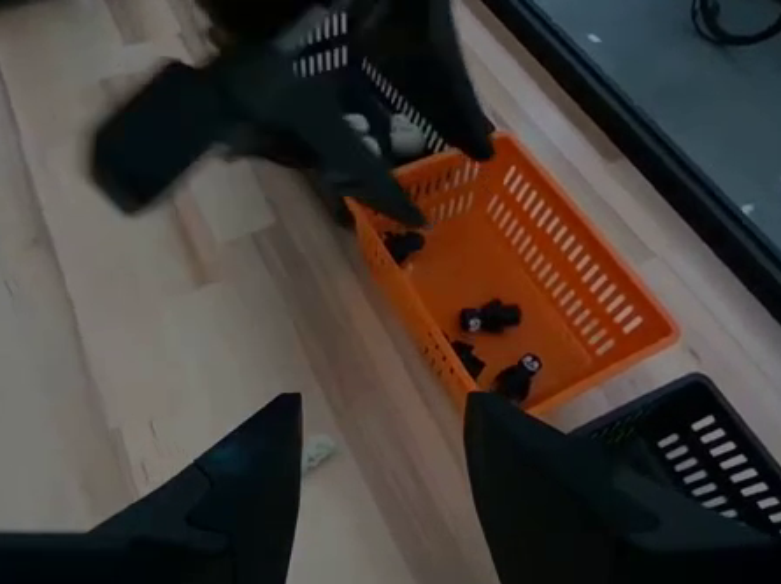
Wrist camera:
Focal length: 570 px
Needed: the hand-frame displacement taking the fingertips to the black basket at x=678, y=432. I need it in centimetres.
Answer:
16.9 centimeters to the right, then 9.9 centimeters down, then 15.4 centimeters forward
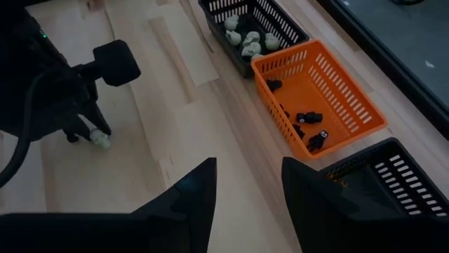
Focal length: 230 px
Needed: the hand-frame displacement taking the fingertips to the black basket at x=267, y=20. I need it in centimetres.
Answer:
6.1 centimeters to the right, then 9.3 centimeters up, then 33.9 centimeters forward
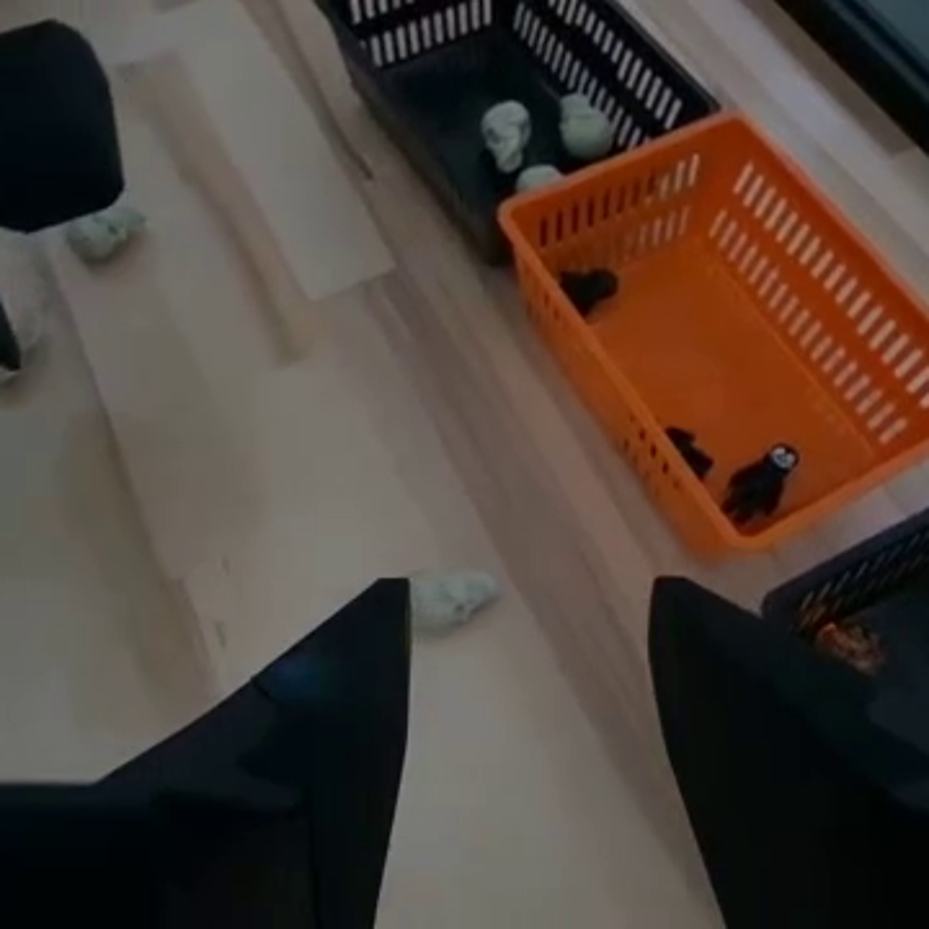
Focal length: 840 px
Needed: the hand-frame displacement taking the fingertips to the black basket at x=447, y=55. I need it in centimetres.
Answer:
1.0 centimeters to the left, then 10.3 centimeters up, then 36.7 centimeters forward
